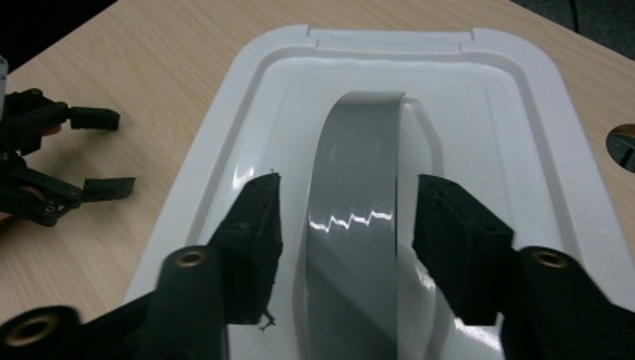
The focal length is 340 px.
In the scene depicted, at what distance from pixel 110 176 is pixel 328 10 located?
293mm

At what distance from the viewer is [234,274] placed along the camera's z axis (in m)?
0.073

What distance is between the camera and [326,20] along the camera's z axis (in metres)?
0.375

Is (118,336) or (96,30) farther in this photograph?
(96,30)

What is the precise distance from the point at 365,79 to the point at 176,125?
22.4 centimetres

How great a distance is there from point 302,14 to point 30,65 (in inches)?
13.03

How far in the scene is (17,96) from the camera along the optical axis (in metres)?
0.286

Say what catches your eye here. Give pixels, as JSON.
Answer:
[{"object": "grey handle", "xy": [356, 224]}, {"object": "lid", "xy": [502, 147]}]

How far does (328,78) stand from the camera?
0.203 meters

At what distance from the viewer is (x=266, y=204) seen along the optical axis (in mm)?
85

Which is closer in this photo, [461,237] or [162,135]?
[461,237]

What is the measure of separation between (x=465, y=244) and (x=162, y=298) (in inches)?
2.38

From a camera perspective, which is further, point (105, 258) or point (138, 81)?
point (138, 81)

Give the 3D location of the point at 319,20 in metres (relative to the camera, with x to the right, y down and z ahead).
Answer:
(0.002, -0.180, 0.377)

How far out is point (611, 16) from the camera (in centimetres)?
111.2

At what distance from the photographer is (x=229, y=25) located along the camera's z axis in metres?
0.389

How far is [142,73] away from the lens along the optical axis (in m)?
0.375

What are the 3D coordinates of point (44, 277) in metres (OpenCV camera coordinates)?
(-0.241, 0.086, 0.296)
